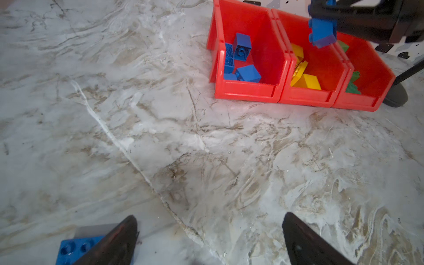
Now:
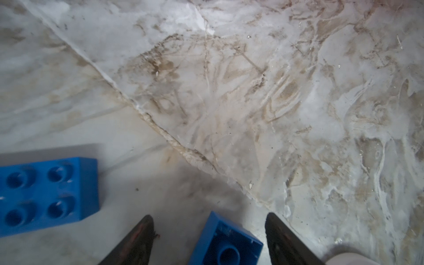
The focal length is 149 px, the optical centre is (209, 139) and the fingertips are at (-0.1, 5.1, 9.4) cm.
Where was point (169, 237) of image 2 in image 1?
out of view
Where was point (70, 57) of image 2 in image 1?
[130, 168]
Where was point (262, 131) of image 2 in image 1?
[234, 215]
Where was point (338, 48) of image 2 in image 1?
[287, 158]
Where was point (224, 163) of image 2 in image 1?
[209, 237]
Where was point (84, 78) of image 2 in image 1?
[135, 180]
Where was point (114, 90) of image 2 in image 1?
[150, 187]
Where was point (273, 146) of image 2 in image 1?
[241, 226]
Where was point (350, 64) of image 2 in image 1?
[295, 169]
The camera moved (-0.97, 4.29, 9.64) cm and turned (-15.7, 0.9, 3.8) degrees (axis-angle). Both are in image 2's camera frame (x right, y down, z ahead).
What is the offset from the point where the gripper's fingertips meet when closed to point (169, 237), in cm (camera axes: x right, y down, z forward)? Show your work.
Same point in image 1: out of view, so can't triangulate
Depth by eye ≈ 9.9 cm
Right of the camera ≈ -2.7 cm
Down from the camera ≈ 6.1 cm
From the fingertips = (right, down, depth) − fingertips = (-2.7, 6.1, 9.9) − (-0.1, 5.1, 9.4) = (-2.6, 1.0, 0.5) cm
Is that point where the fingertips would close? maybe
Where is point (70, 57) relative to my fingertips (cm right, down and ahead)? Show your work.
Same point in image 1: (130, 168)
Lens distortion: small, but non-square pixels can throw off triangulation
Depth by eye ≈ 10.6 cm
Right of the camera ≈ -9.9 cm
Down from the camera ≈ -5.5 cm
From the fingertips = (right, down, depth) − fingertips = (-9.9, -5.5, 10.6) − (-0.1, 5.1, 9.4) = (-9.8, -10.6, 1.2) cm
Is that point where the fingertips would close? no
